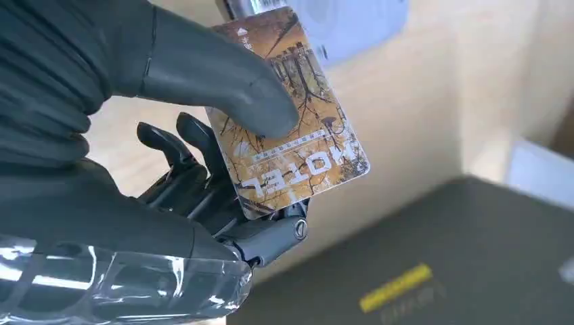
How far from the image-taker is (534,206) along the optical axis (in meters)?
0.275

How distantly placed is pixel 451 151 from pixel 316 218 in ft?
0.592

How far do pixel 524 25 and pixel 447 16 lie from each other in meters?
0.104

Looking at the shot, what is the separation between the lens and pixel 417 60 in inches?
10.31

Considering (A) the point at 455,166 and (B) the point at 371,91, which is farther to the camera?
(A) the point at 455,166

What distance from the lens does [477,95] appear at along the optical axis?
1.035 ft

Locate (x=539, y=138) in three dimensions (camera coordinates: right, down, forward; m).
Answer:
(0.341, -0.036, 0.393)

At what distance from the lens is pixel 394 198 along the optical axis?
0.353m

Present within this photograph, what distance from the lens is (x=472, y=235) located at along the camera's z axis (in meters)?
0.279

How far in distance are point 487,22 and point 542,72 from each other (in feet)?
0.422

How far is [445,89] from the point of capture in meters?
0.294

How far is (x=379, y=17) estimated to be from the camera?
21.8cm

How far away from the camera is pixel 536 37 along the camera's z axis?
30.0 centimetres

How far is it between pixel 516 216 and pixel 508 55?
0.164m

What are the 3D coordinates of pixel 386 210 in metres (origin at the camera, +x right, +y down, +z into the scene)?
(0.121, 0.056, 0.357)

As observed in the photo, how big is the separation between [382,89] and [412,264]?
0.557ft

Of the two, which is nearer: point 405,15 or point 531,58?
point 405,15

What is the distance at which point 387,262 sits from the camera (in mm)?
300

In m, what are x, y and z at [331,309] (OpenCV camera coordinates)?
(0.042, 0.141, 0.283)

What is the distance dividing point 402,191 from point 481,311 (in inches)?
6.16

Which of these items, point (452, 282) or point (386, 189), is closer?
point (452, 282)
